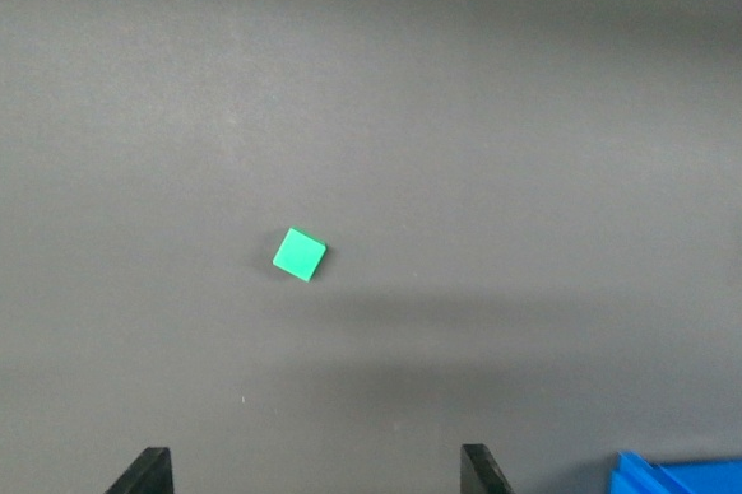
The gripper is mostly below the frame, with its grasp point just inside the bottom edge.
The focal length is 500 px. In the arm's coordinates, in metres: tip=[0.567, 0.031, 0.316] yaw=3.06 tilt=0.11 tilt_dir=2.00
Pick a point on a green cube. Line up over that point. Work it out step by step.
Green cube: pixel (301, 251)
Where the gripper would land: (321, 298)
Offset right in the picture: about -0.016 m
Offset up in the picture: about 0.048 m
Picture right, in the arm's axes = (cos(yaw), sin(yaw)) = (cos(3.06), sin(3.06)) = (-0.997, 0.082)
Picture up, in the arm's axes = (-sin(yaw), cos(yaw)) = (-0.082, -0.997)
Move = offset right * picture right + offset up * picture up = -0.016 * (-0.997, 0.082) + 0.048 * (-0.082, -0.997) = (0.012, -0.049) m
Goal = tip + move = (0.567, 0.031) + (0.012, -0.049) = (0.579, -0.018) m
Distance to move = sqrt(0.012^2 + (-0.049)^2) = 0.050 m
Already lined up (within 0.02 m)? 0.050 >= 0.02, so no
